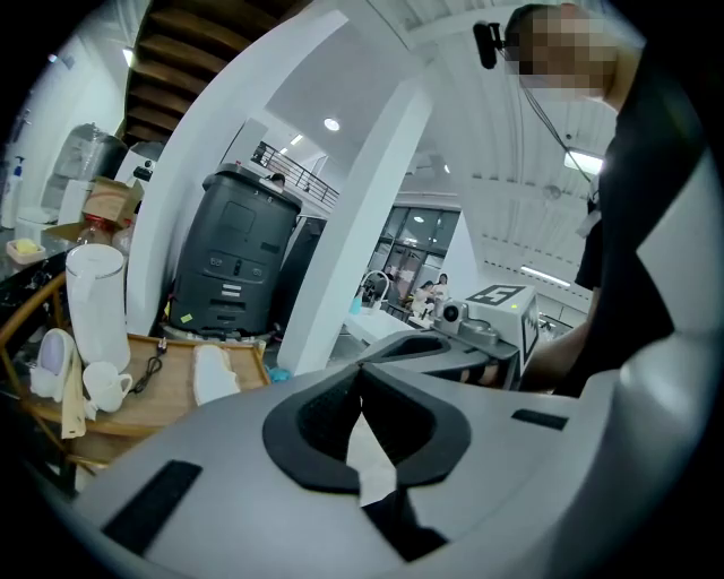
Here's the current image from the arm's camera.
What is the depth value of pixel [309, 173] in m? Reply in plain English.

Around 5.58m.

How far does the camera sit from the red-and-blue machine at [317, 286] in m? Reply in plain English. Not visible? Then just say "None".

None

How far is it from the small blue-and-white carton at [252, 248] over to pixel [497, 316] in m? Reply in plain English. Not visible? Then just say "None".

None

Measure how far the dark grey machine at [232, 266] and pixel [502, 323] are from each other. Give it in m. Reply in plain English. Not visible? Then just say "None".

Estimated: 1.03m.

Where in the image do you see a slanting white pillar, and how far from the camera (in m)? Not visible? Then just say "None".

[351, 225], 0.80m

